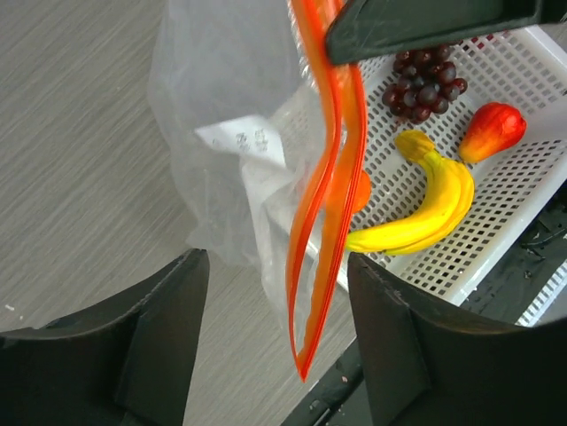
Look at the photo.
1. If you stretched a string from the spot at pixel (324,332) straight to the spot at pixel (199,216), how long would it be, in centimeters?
21.2 centimeters
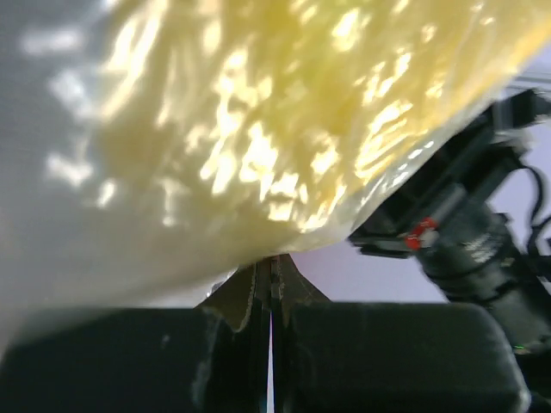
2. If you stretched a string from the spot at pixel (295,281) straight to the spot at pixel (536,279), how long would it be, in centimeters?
18.8 centimeters
